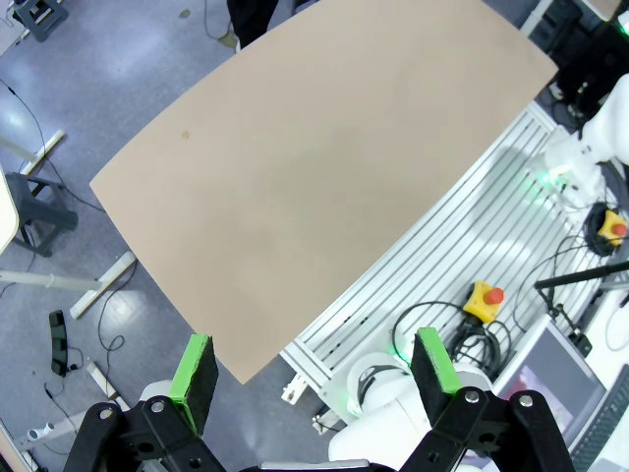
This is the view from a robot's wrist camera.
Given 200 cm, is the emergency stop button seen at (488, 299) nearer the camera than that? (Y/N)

Y

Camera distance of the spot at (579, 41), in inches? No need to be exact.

68 in

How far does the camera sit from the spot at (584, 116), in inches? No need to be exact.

66 in

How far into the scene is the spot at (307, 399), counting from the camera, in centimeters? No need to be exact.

150 cm

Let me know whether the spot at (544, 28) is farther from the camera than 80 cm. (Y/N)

Y

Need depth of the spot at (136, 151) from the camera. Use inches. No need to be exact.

30 in

